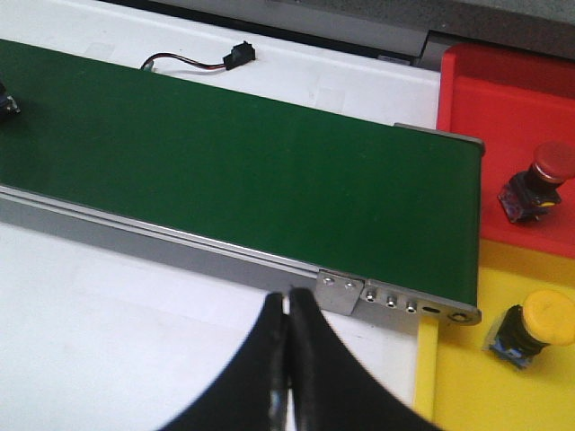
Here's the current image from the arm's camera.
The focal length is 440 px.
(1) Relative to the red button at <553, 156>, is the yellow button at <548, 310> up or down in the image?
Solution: down
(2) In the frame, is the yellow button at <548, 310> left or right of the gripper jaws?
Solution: right
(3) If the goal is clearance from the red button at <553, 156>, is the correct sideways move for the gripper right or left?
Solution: left
